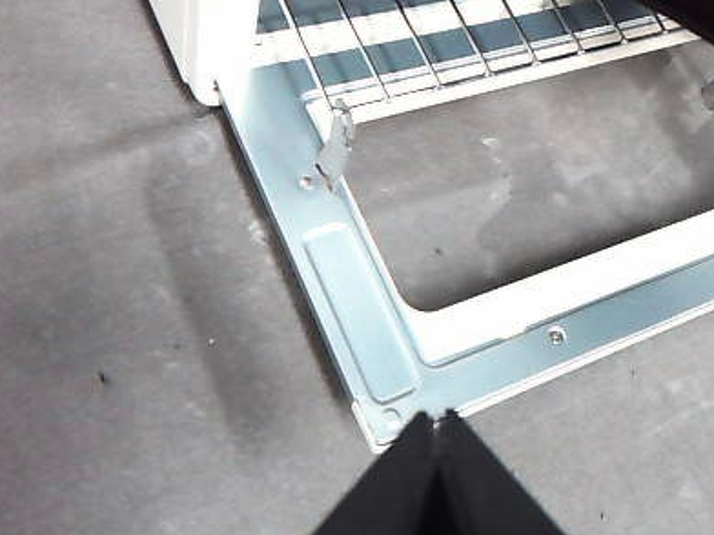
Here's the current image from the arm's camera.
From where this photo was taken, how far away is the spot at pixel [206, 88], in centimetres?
About 34.9 cm from the camera.

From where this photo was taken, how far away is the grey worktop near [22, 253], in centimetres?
About 34.0 cm from the camera.

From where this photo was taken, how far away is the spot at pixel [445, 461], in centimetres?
About 10.4 cm from the camera.

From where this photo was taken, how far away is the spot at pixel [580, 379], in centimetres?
About 36.5 cm from the camera.

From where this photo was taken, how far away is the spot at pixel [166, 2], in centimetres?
About 34.0 cm from the camera.

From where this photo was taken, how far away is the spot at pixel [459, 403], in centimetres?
About 30.8 cm from the camera.

